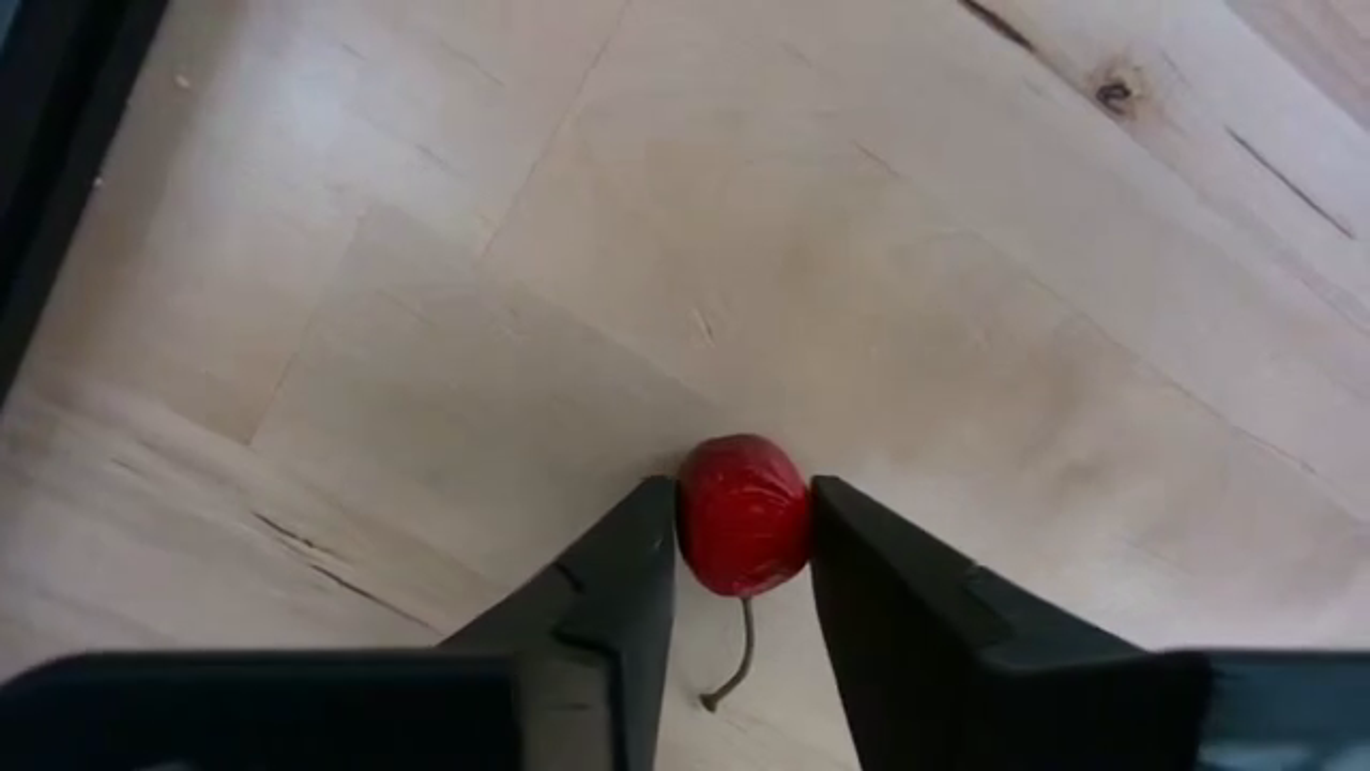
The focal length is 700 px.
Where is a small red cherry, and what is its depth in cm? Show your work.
Position in the image: (743, 515)
Edge pixels: (692, 572), (797, 572)
Apparent size = 797 − 692 = 105 px
Physical size ≈ 1.6 cm
Depth = focal length × physical size ÷ apparent size = 700 × 1.6 ÷ 105 = 10.7 cm
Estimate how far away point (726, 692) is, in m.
0.13
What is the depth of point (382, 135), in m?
0.10
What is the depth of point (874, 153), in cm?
10.2
